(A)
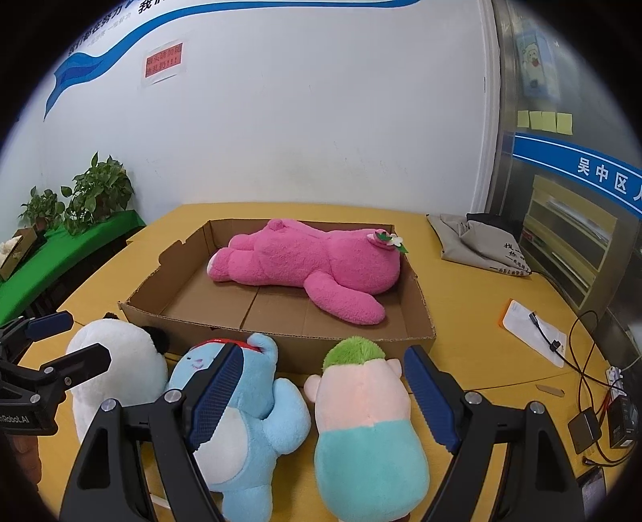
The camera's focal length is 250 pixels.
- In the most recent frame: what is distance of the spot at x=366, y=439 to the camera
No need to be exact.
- Roughly 15cm
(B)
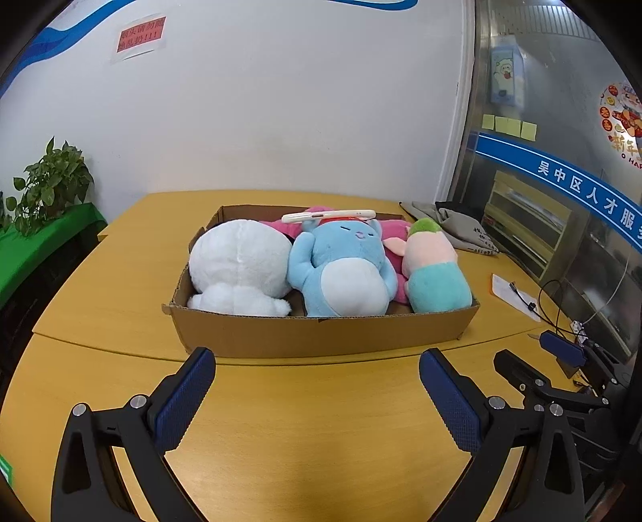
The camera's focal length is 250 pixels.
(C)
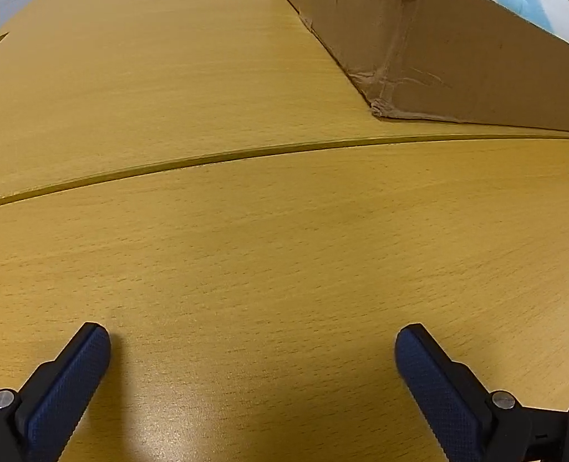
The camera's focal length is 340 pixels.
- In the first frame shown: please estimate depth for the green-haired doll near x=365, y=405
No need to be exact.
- Roughly 17cm
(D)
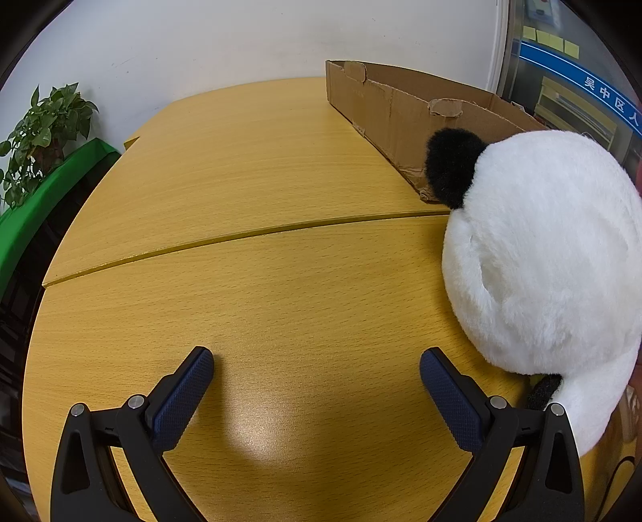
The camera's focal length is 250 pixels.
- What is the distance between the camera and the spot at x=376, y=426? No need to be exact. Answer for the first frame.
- Roughly 16cm
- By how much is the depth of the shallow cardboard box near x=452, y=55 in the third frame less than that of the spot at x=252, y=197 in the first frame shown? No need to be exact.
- 80cm
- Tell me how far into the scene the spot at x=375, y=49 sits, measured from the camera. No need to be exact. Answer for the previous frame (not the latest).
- Roughly 18cm
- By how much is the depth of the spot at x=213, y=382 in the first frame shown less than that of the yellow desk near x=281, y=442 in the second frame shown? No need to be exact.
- 14cm
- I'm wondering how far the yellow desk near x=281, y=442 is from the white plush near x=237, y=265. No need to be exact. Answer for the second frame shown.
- Roughly 22cm
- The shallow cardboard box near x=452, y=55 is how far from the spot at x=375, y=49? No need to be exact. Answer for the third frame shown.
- Roughly 5cm
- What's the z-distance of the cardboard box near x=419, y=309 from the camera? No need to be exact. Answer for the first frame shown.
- Roughly 33cm
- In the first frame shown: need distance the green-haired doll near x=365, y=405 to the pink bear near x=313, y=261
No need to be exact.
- Roughly 27cm
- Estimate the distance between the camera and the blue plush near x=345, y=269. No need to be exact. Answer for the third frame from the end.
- Roughly 32cm
